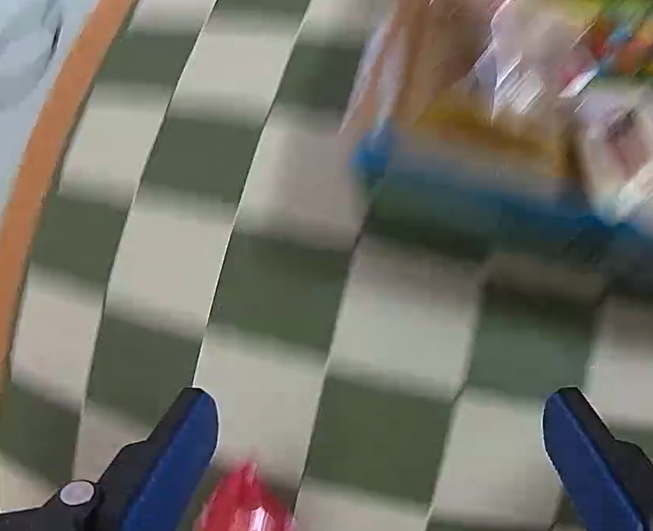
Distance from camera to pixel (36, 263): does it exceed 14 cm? yes
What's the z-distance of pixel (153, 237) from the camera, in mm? about 308 mm
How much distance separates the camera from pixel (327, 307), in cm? about 29 cm
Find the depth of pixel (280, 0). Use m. about 0.33 m
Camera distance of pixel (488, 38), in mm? about 250 mm
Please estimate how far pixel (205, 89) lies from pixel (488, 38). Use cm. about 19 cm
